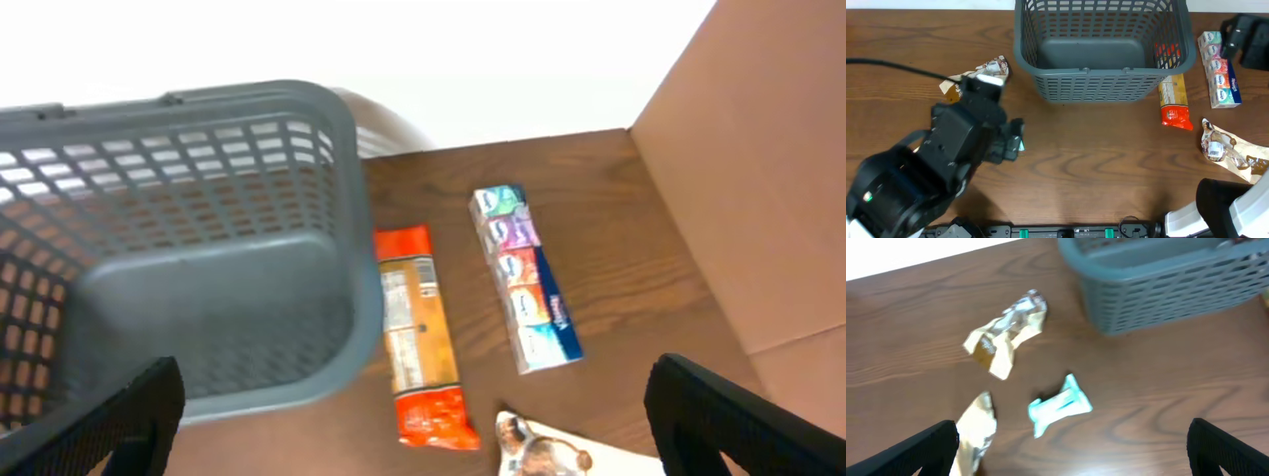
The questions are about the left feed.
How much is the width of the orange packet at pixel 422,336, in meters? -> 0.08 m
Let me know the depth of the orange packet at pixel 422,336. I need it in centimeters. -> 55 cm
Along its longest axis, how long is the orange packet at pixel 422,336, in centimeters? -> 29 cm
